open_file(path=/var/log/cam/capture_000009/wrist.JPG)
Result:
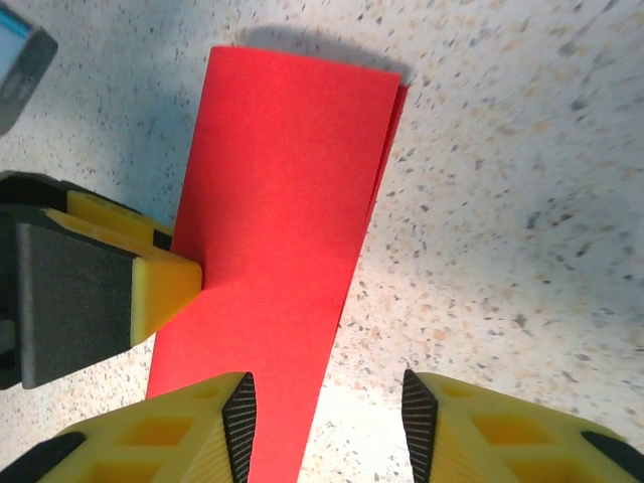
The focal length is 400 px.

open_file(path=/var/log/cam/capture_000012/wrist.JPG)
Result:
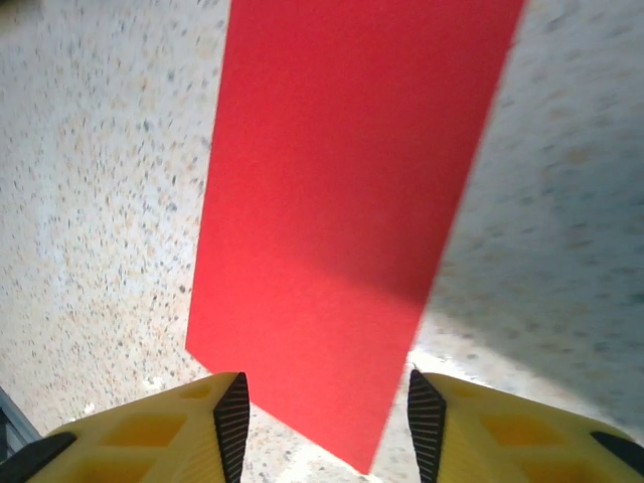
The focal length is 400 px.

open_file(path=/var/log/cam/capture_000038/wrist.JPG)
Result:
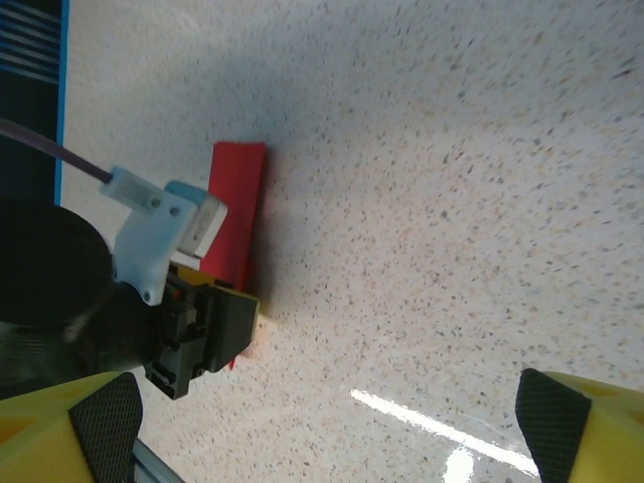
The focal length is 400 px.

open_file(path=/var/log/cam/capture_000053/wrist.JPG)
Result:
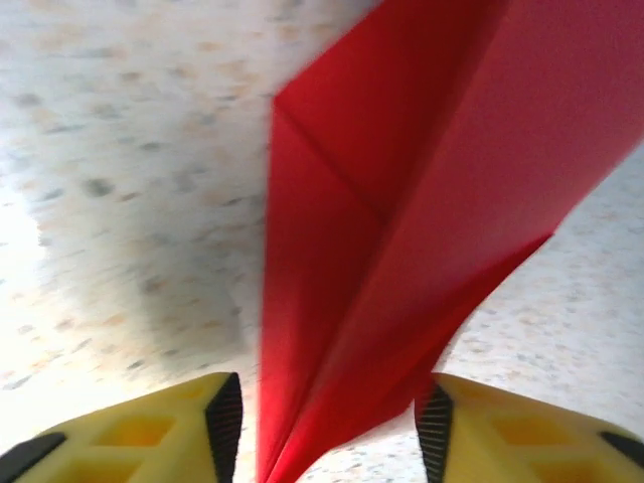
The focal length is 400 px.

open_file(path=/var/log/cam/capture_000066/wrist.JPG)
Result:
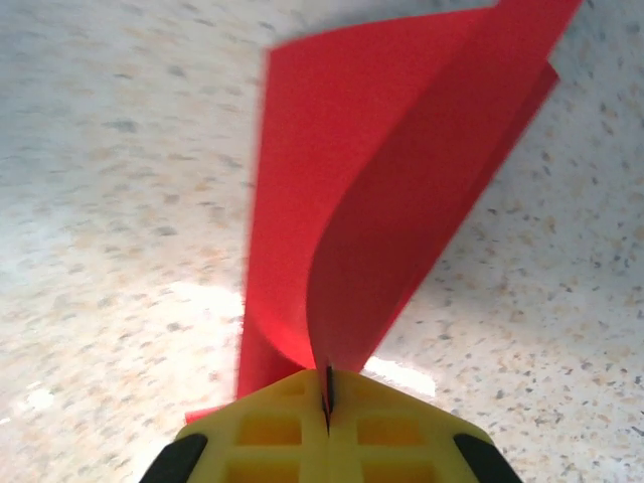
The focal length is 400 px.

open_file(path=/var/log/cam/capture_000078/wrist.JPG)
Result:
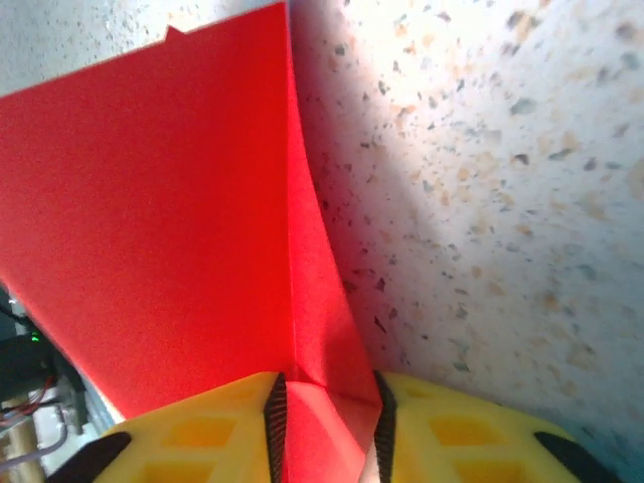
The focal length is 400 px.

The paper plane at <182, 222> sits 0.054 meters from the gripper's fingertips.
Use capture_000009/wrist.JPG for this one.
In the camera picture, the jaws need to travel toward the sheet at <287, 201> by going up.
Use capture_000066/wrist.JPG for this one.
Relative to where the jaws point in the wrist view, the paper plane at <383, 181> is 0.036 meters up.
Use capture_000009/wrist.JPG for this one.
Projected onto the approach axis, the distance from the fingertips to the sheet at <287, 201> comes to 0.084 meters.
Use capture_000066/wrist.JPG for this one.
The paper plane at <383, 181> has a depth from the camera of 0.121 meters.
